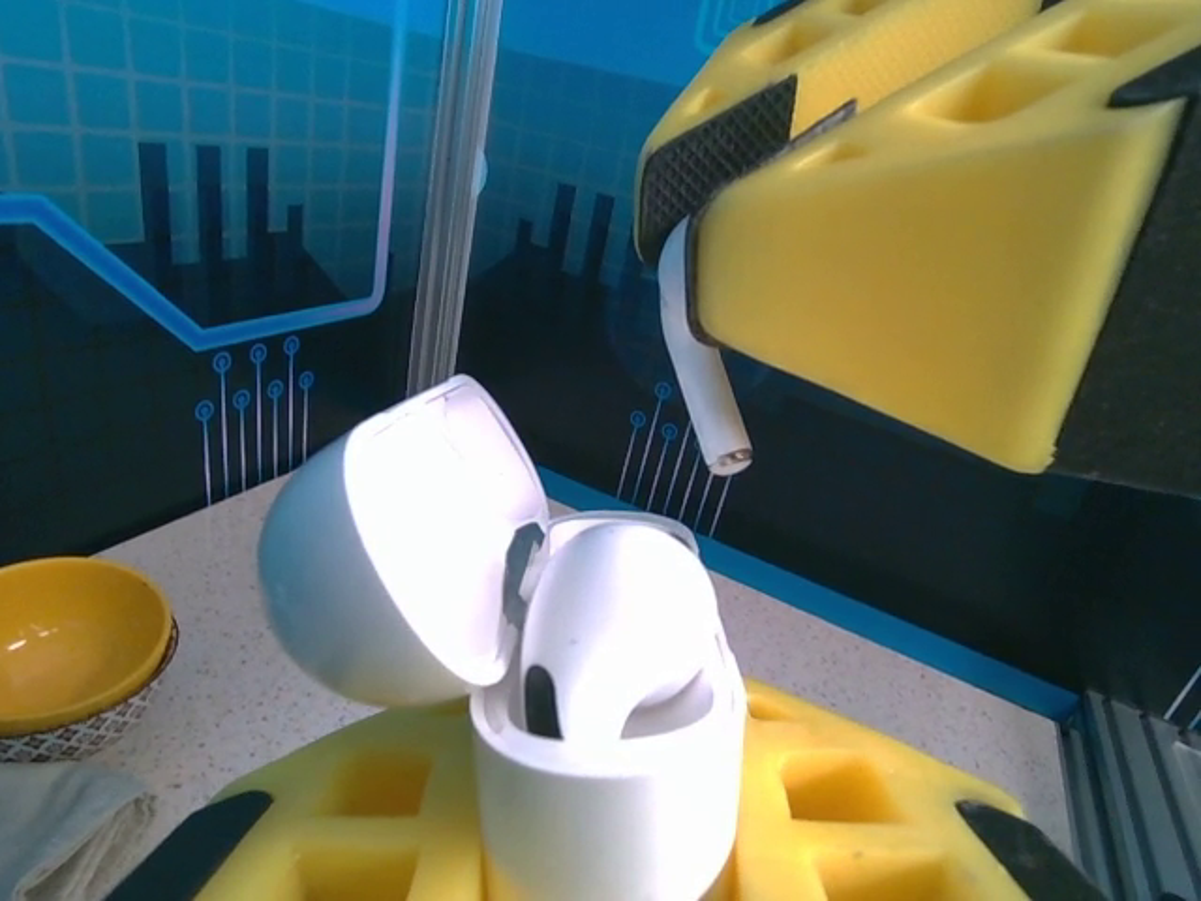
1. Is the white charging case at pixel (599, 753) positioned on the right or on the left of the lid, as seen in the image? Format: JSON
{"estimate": "right"}
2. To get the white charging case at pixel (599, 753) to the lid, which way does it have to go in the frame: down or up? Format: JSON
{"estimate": "up"}
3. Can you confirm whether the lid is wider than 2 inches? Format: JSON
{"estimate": false}
